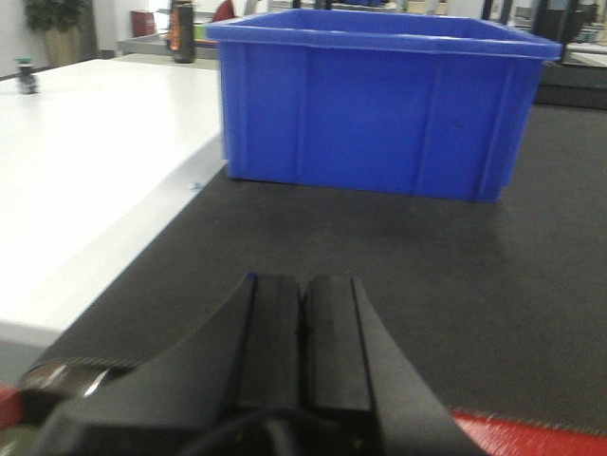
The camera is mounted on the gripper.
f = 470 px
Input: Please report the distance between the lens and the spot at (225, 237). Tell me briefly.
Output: Depth: 428 mm.
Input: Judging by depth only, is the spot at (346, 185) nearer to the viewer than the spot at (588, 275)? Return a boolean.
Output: False
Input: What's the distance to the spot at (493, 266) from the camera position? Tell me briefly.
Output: 403 mm.
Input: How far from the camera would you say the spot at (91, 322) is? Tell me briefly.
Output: I'd say 320 mm.
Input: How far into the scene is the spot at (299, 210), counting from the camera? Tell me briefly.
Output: 487 mm or so.
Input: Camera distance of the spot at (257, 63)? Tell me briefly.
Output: Roughly 483 mm.
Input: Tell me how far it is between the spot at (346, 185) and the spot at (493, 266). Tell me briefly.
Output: They're about 191 mm apart.
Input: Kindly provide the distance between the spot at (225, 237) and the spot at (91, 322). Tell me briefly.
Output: 141 mm or so.
